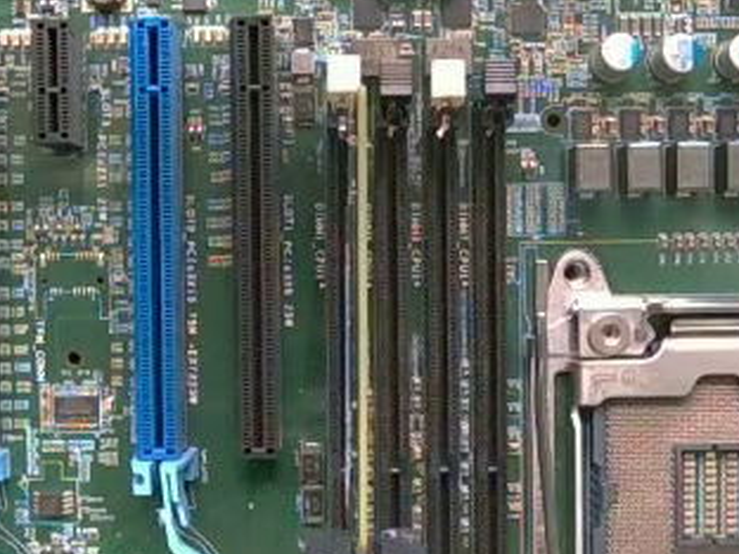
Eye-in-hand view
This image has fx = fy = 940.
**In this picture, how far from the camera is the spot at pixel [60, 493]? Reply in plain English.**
The spot at pixel [60, 493] sits about 0.199 m away.

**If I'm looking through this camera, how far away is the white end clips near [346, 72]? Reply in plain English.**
0.181 m, roughly.

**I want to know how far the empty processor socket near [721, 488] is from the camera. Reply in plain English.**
Roughly 0.203 m.

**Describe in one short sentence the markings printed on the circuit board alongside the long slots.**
Small white lettering runs vertically beside the slots.

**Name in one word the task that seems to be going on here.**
Assembly

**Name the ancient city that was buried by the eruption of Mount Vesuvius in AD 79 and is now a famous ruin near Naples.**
Pompeii

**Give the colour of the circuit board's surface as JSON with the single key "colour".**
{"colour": "green"}

